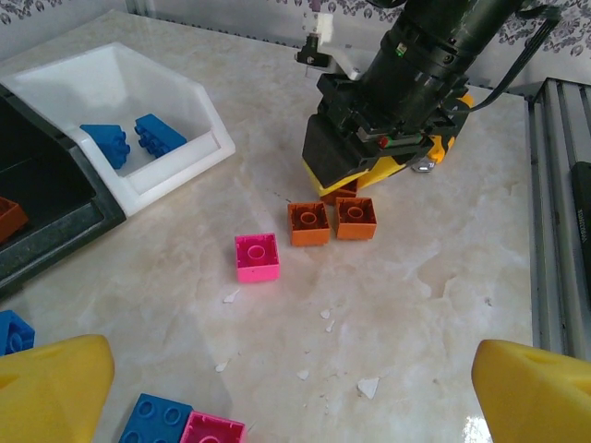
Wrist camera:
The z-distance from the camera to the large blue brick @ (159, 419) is 20.0 centimetres.
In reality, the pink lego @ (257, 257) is 3.1 centimetres wide.
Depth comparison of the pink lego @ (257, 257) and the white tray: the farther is the white tray.
